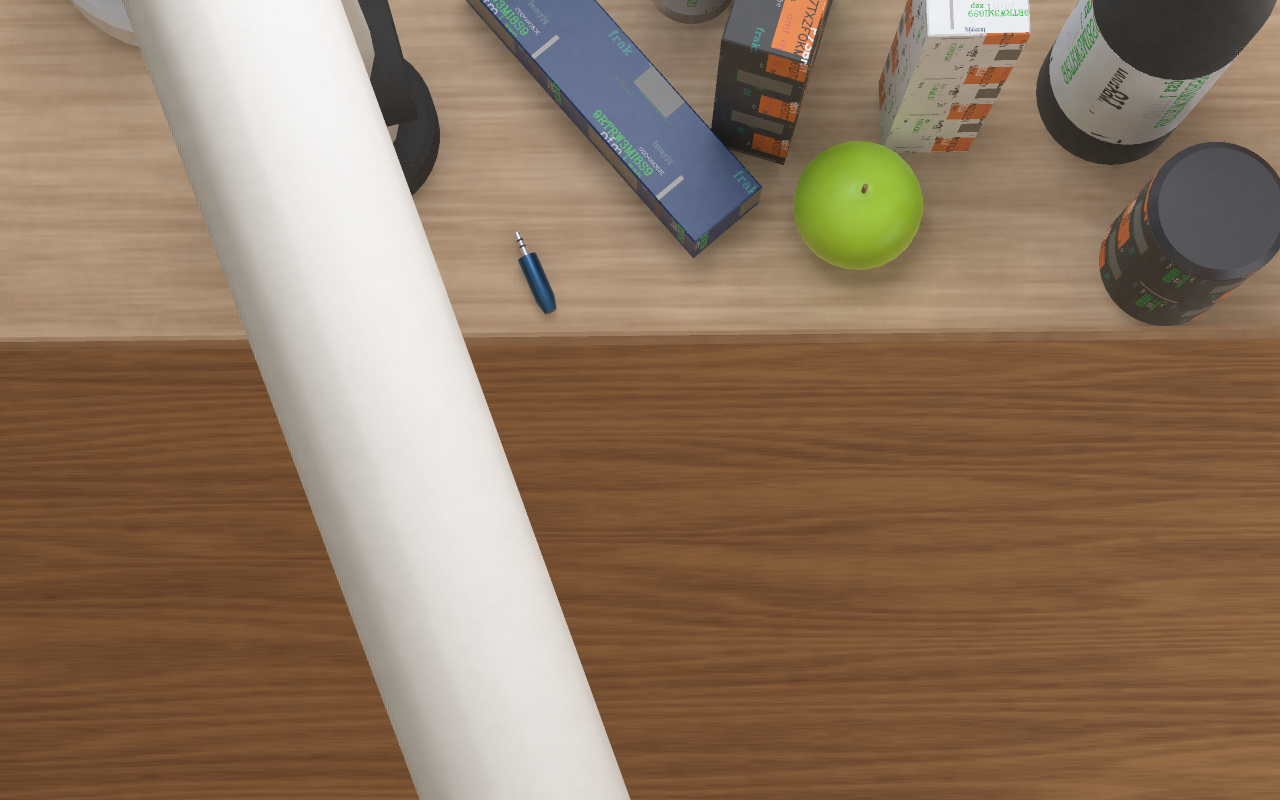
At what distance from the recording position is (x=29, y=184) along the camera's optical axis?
1.18 m

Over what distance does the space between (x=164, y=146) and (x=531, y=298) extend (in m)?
0.21

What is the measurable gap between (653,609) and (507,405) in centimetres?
22.7

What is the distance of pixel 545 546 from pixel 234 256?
59.42 inches

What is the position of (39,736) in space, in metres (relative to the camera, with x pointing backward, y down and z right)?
(-2.025, 0.298, -0.532)

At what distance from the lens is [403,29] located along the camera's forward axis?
1.20 m

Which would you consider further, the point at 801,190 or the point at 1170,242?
the point at 801,190

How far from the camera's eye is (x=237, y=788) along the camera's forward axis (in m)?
2.02

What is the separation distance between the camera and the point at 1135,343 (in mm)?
2080

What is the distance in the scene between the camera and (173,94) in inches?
21.54

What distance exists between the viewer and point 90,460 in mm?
2063

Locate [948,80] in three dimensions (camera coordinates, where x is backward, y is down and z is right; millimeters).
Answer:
(-1060, -148, 143)

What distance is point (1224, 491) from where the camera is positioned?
6.755ft

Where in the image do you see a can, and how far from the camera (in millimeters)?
[1192,234], 1055 millimeters

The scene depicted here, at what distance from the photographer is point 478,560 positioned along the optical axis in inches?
21.82

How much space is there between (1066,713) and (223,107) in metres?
1.60

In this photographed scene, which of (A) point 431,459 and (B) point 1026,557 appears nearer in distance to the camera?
(A) point 431,459

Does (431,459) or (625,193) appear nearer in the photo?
(431,459)
